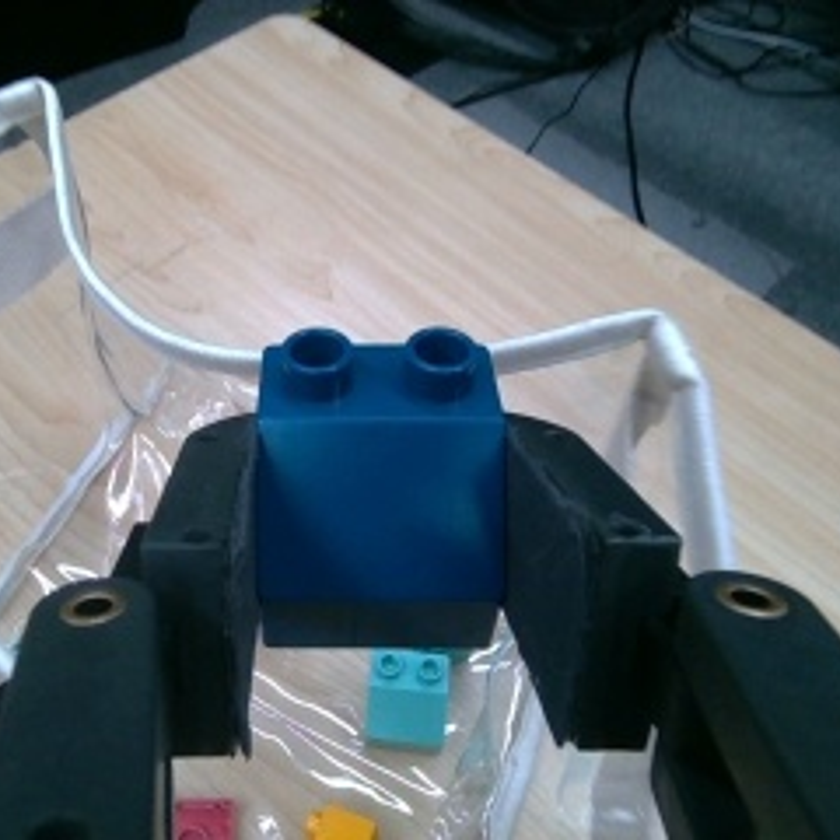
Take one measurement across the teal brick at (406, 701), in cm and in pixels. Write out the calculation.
True size ≈ 3.2 cm
Edges: (369, 701), (449, 701)
Size in the image = 449 - 369 = 80 px
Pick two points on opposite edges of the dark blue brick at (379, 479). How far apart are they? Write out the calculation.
True size ≈ 4.6 cm
Edges: (379, 344), (379, 645)
Size in the image = 645 - 344 = 301 px
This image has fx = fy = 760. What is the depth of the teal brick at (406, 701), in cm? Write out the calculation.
Depth = focal length × true size / size in the image = 760 × 3.2 / 80 = 30.4 cm
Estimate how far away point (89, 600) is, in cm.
7.0
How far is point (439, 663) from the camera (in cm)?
30.0
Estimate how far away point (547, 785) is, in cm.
30.5
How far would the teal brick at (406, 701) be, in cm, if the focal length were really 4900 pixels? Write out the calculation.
Depth = focal length × true size / size in the image = 4900 × 3.2 / 80 = 196.0 cm
